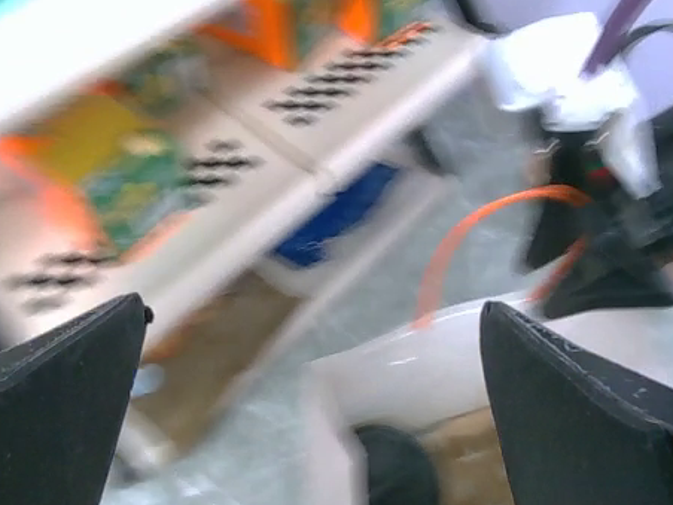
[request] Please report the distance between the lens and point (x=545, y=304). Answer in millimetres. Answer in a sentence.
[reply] Point (x=545, y=304) has a depth from the camera of 327 millimetres.
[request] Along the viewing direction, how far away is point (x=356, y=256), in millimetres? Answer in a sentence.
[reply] The distance between the lens and point (x=356, y=256) is 644 millimetres.
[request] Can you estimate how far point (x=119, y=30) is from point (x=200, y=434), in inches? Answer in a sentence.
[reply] The straight-line distance between point (x=200, y=434) and point (x=119, y=30) is 15.1 inches.
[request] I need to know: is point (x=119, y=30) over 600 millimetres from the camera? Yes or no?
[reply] No
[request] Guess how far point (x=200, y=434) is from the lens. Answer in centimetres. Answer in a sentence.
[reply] The distance between the lens and point (x=200, y=434) is 51.8 centimetres.
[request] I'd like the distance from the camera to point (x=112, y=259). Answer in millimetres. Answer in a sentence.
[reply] The distance from the camera to point (x=112, y=259) is 397 millimetres.
